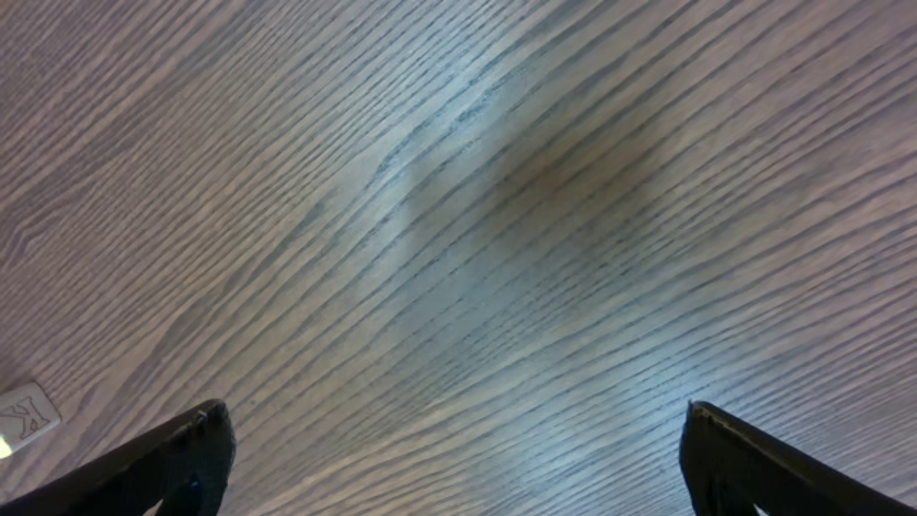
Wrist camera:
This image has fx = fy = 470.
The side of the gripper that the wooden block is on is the left.
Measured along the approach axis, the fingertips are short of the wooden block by 5 inches.
